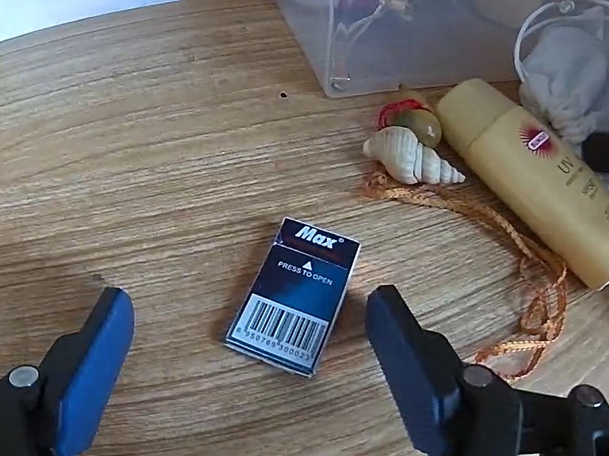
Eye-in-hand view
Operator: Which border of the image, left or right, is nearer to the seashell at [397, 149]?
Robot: right
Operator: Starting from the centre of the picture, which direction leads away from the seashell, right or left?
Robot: left
